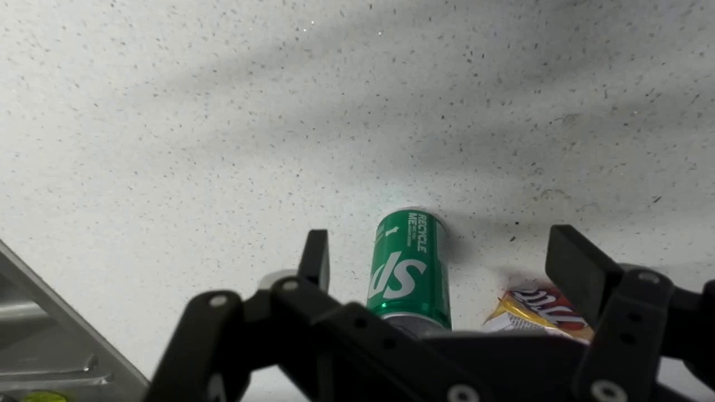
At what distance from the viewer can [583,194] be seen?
0.30 m

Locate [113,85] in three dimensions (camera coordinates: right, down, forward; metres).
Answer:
(-0.178, -0.080, 0.293)

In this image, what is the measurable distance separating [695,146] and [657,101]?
4.6cm

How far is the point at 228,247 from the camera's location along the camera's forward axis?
0.38 metres

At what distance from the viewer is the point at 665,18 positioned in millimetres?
226

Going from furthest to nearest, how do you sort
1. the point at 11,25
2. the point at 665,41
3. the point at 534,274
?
1. the point at 534,274
2. the point at 11,25
3. the point at 665,41

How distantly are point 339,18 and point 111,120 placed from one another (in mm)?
195

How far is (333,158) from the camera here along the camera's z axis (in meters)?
0.31

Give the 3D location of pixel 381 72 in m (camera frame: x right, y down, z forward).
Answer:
(0.013, -0.080, 0.263)

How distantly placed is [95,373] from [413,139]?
57.9 centimetres

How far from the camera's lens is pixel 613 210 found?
0.30 meters

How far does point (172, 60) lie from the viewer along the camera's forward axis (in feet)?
0.91

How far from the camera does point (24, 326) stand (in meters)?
0.69

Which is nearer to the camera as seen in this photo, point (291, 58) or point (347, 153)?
point (291, 58)

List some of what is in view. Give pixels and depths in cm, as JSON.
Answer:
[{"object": "green can", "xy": [411, 268], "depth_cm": 27.3}]

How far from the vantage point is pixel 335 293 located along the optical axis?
0.40 meters

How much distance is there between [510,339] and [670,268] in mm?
325

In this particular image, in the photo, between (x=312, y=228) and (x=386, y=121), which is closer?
(x=386, y=121)
